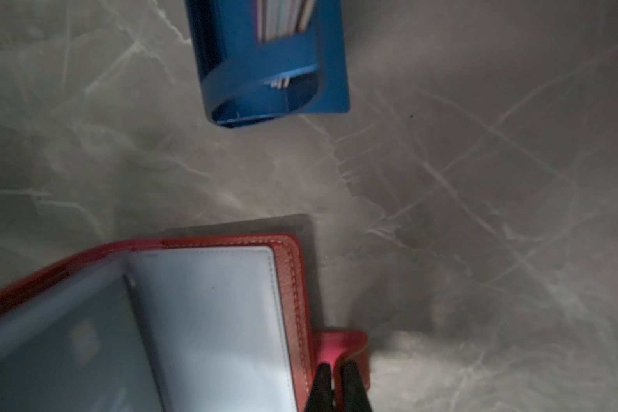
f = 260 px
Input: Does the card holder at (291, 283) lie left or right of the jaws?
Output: Left.
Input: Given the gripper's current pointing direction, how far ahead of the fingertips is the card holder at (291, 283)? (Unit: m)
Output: Approximately 0.02 metres.
